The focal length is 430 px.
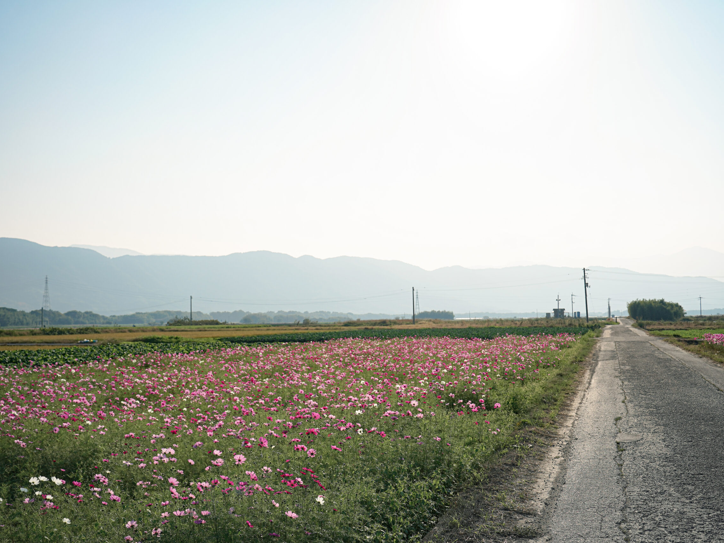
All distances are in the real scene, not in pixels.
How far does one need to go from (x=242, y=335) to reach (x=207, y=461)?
148ft

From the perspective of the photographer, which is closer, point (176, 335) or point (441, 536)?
point (441, 536)

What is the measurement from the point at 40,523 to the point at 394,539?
399 cm

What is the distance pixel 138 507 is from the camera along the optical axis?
16.6ft

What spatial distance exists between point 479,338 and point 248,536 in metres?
33.0

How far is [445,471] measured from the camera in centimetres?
638

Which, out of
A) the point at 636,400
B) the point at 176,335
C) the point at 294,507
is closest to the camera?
the point at 294,507

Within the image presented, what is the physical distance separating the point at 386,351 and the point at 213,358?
28.1 ft

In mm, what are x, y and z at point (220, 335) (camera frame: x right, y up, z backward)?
(-17896, -8240, -53788)

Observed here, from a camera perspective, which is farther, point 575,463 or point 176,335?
point 176,335

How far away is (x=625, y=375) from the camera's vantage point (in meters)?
17.1

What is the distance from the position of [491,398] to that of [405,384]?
2396 mm

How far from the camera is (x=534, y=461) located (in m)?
7.28

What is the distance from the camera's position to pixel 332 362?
17.4m

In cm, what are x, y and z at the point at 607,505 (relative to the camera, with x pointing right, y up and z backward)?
(310, -297, -537)

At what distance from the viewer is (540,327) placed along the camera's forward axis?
53482 mm

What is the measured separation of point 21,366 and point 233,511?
21679mm

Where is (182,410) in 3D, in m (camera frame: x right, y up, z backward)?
(-4.30, -3.36, -10.23)

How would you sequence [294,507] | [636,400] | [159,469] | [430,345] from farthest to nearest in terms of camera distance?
[430,345] → [636,400] → [159,469] → [294,507]

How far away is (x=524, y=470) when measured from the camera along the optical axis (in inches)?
268

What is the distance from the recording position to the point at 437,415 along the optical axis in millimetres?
8491

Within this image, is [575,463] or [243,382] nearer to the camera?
[575,463]

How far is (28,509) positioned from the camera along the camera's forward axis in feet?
17.5
